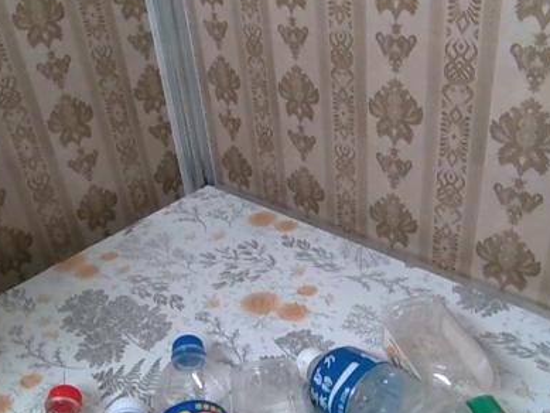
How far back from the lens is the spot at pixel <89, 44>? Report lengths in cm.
73.8 cm.
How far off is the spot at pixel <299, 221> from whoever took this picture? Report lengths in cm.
Its depth is about 74.9 cm.
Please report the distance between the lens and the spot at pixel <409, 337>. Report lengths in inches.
Approximately 18.6 in.
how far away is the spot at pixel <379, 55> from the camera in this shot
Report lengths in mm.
It's 604 mm away.
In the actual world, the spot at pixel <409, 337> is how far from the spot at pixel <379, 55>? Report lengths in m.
Just about 0.300 m.
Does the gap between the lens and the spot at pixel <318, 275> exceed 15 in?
Yes
